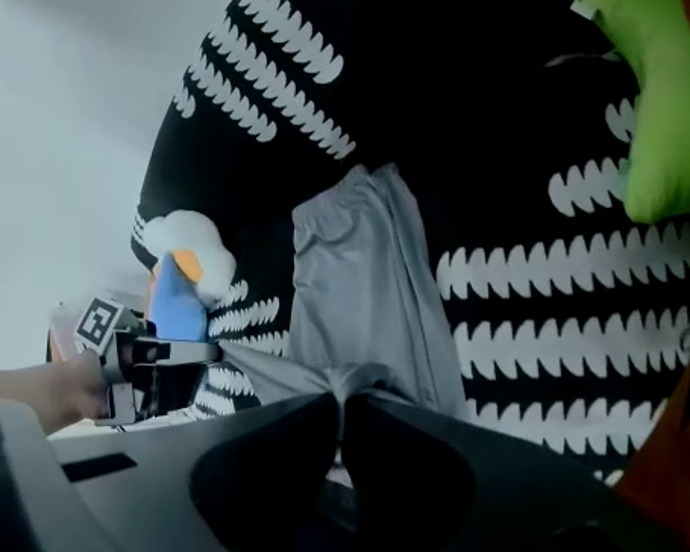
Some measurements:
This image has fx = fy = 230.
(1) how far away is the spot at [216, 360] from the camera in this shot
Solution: About 248mm.
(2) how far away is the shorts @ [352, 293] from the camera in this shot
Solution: About 278mm.
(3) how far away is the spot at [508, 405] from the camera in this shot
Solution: About 146mm.
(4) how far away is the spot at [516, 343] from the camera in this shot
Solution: About 155mm.
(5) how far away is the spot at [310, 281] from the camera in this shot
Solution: About 336mm.
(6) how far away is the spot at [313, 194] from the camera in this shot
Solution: About 421mm.
